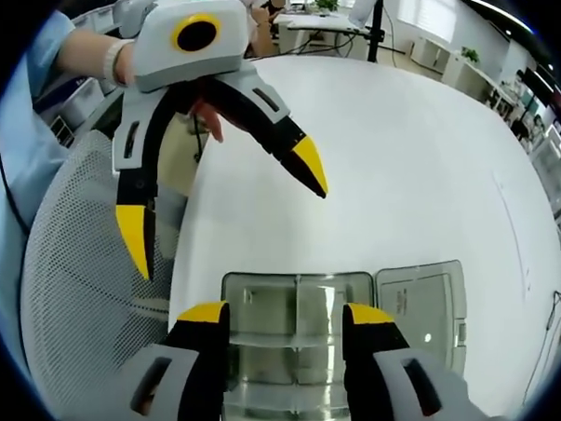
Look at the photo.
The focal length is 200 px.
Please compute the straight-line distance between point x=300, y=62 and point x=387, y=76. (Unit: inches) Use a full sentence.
The vector from point x=300, y=62 to point x=387, y=76 has a length of 9.7 inches.

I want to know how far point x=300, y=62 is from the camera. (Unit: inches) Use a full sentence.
The photo places point x=300, y=62 at a depth of 17.1 inches.

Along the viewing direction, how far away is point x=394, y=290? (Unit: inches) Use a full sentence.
Measured from the camera, point x=394, y=290 is 5.5 inches away.

